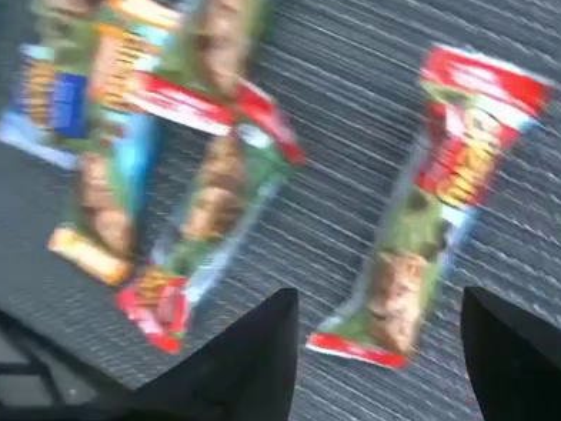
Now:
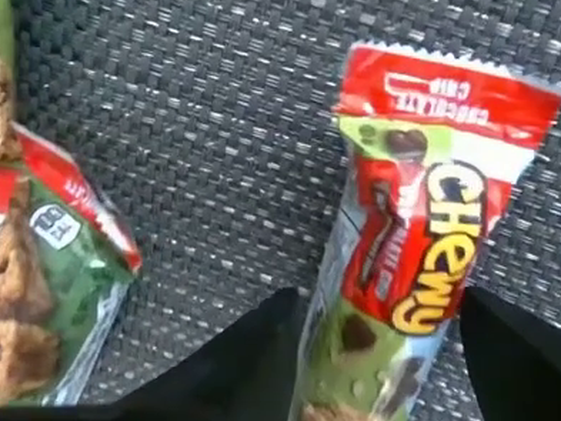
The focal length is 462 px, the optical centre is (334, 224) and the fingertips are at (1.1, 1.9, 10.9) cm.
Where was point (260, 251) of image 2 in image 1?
[360, 170]
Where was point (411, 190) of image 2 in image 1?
[458, 124]
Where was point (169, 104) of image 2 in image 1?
[321, 75]
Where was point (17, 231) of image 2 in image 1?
[231, 137]
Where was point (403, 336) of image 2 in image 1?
[443, 204]
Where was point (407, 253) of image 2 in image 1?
[450, 154]
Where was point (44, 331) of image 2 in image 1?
[236, 197]
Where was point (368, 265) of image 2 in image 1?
[428, 161]
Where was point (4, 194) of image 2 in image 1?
[227, 118]
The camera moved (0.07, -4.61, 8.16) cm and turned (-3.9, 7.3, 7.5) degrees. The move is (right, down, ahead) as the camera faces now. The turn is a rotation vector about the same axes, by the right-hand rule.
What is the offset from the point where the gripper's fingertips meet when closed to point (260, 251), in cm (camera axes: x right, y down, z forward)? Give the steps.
In image 1: (360, 170)
Lens distortion: small
Corrected for the turn = (360, 170) rotated by (3.9, -7.3, -7.5) degrees = (292, 139)
Parallax in y = 139 - 251 = -112 px
Pixels from centre = 139 - 224 = -85 px
Depth = (focal length × move down - pixels from centre × move ahead) / parallax = (462 × (-4.61) - (-85) × 8.16) / (-112) = (-2129.82 - (-693.6)) / (-112) = -1436.22 / (-112) = 12.8 cm
Right of the camera = (x - centre x) × depth / focal length = (260 - 334) × 12.8 / 462 = -2.1 cm
Down from the camera = (y - centre y) × depth / focal length = (251 - 224) × 12.8 / 462 = 0.7 cm
From the fingertips = (right, down, depth) - fingertips = (-2.1, 0.7, 12.8) - (1.1, 1.9, 10.9) = (-3.2, -1.2, 1.9) cm
Between the fingers? no
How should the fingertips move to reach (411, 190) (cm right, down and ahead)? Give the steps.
In image 1: (458, 124)
Lens distortion: small
Corrected for the turn = (458, 124) rotated by (3.9, -7.3, -7.5) degrees = (383, 82)
Parallax in y = 82 - 190 = -108 px
Pixels from centre = 82 - 224 = -142 px
Depth = (focal length × move down - pixels from centre × move ahead) / parallax = (462 × (-4.61) - (-142) × 8.16) / (-108) = (-2129.82 - (-1158.72)) / (-108) = -971.1 / (-108) = 9.0 cm
Right of the camera = (x - centre x) × depth / focal length = (411 - 334) × 9.0 / 462 = 1.5 cm
Down from the camera = (y - centre y) × depth / focal length = (190 - 224) × 9.0 / 462 = -0.7 cm
From the fingertips = (right, down, depth) - fingertips = (1.5, -0.7, 9.0) - (1.1, 1.9, 10.9) = (0.4, -2.6, -1.9) cm
Between the fingers? no
